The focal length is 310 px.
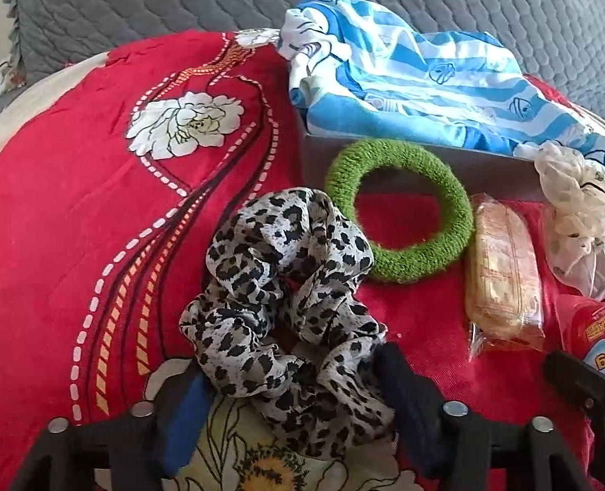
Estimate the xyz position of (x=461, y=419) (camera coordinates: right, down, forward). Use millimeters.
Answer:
(41, 45, 64)

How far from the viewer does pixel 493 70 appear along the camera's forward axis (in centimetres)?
28.7

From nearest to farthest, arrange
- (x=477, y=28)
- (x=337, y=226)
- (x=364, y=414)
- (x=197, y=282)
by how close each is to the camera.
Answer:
1. (x=364, y=414)
2. (x=337, y=226)
3. (x=197, y=282)
4. (x=477, y=28)

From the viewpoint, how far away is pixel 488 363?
0.384 ft

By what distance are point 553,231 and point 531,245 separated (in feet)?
0.076

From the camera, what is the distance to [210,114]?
213mm

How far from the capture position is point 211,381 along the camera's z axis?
90mm

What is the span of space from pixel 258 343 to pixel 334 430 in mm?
37

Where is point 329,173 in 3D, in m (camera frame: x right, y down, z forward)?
(0.012, -0.034, 0.142)

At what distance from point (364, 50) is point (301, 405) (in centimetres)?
33.1

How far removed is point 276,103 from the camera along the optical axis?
232mm

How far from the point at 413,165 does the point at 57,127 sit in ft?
0.880

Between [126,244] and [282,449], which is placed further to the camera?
[126,244]

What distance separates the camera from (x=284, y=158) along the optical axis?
19.3 centimetres

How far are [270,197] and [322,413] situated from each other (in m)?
0.079

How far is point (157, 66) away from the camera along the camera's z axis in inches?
10.90

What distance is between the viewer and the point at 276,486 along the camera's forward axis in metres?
0.088

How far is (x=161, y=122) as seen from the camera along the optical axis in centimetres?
19.9

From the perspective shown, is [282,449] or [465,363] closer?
[282,449]

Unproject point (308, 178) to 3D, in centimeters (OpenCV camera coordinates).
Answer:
(0.3, -3.8, 17.4)

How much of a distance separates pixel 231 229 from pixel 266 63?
0.257m

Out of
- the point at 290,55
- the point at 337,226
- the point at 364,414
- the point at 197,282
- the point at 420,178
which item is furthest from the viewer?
the point at 290,55

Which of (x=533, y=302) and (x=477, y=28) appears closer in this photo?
(x=533, y=302)
